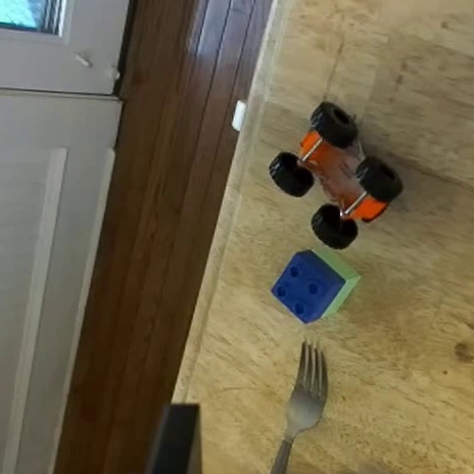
Question: Teleop here, how wide is the blue toy brick so I can set the jaws?
Answer: 1.4 inches wide.

